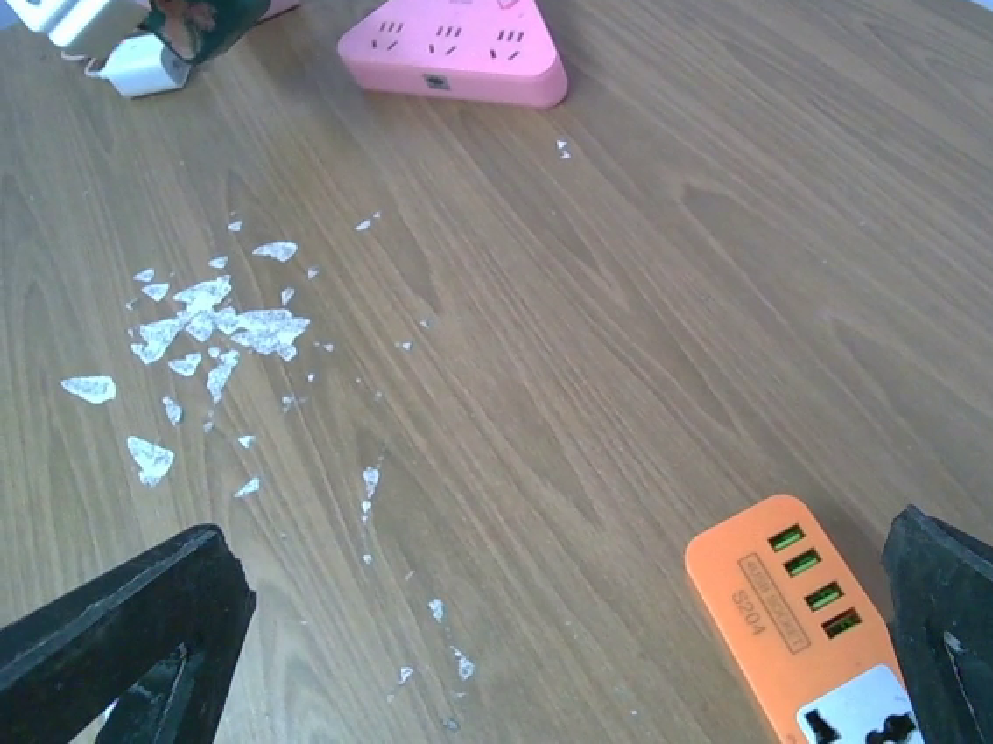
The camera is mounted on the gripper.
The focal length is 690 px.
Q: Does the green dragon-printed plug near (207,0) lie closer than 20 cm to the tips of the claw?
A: No.
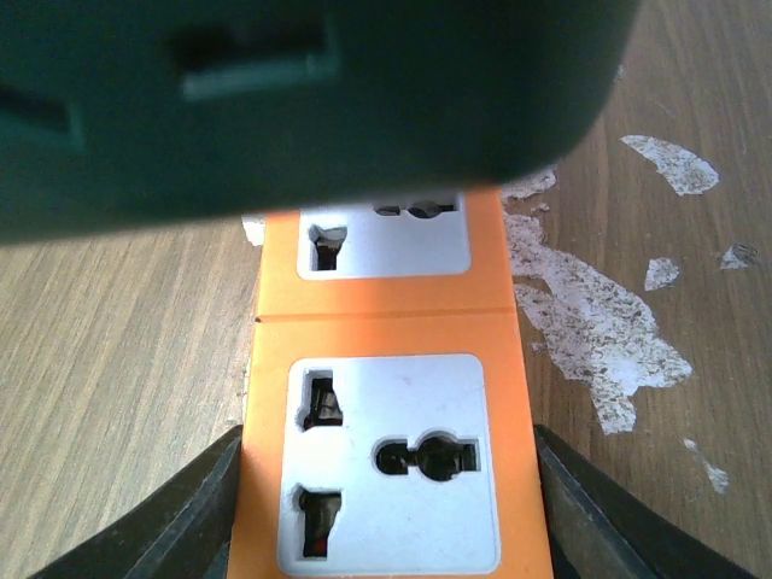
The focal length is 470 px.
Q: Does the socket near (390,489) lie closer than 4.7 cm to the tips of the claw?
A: Yes.
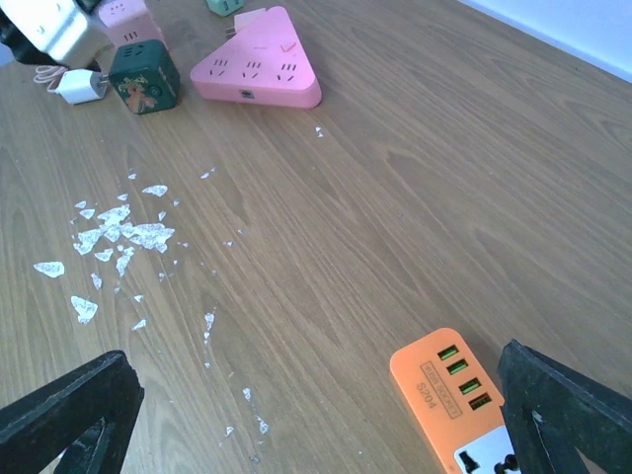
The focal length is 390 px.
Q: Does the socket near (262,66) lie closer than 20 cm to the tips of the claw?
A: No.
